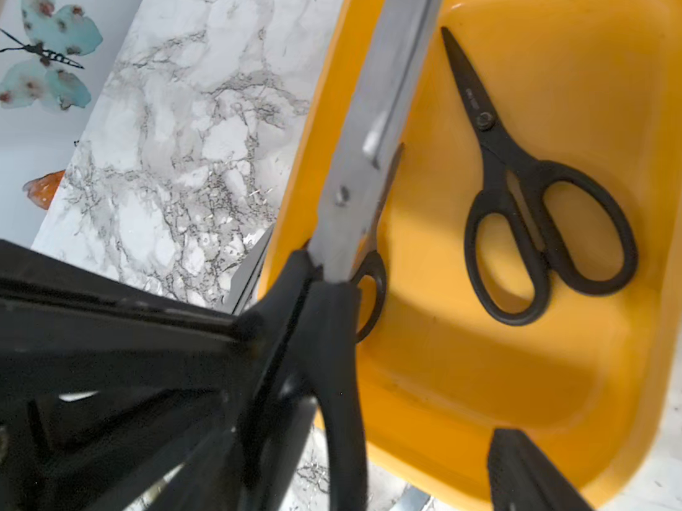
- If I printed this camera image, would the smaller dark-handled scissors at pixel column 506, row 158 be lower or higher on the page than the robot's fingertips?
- higher
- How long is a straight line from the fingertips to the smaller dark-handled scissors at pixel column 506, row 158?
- approx. 16.5 cm
